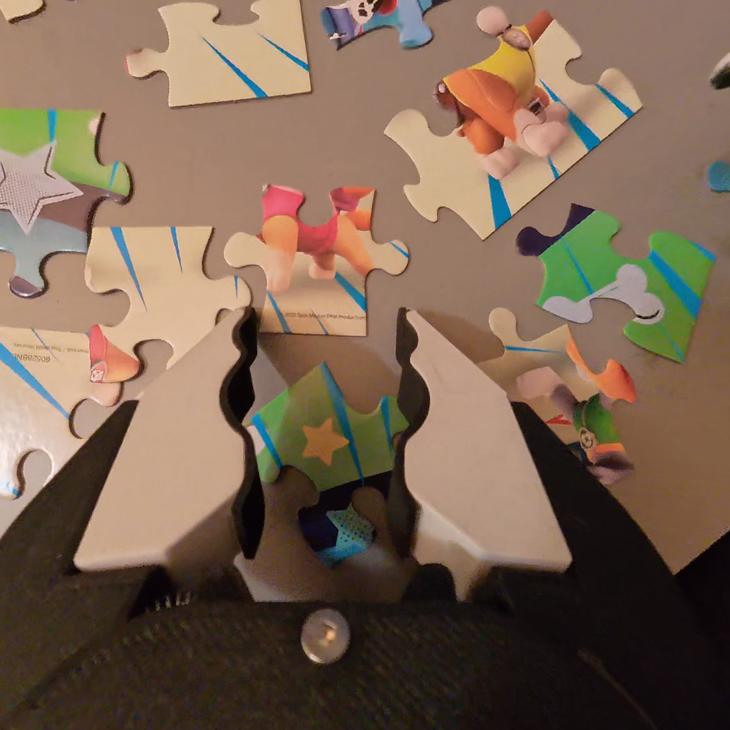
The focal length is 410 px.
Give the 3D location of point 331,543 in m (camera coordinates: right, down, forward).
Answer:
(-0.012, 0.062, 0.144)

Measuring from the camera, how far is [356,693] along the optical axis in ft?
0.152

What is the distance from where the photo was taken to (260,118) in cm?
15.8

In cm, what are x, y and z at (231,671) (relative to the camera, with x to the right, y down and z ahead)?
(-1.6, 3.5, 4.7)

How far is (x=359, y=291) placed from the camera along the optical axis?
0.155m

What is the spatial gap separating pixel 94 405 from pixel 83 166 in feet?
0.303

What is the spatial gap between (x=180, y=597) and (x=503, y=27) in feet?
0.734

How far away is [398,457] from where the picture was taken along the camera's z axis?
8.4 cm

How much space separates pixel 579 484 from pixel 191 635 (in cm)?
6.7

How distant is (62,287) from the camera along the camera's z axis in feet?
0.472

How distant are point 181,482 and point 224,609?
0.027 meters

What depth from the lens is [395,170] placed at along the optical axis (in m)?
0.161

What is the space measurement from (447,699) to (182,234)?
0.513 ft

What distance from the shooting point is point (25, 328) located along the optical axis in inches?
5.54

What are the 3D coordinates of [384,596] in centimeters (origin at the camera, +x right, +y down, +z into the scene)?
(0.6, 8.0, 14.4)

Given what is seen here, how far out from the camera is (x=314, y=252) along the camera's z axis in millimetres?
155

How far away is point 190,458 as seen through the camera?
0.252 feet
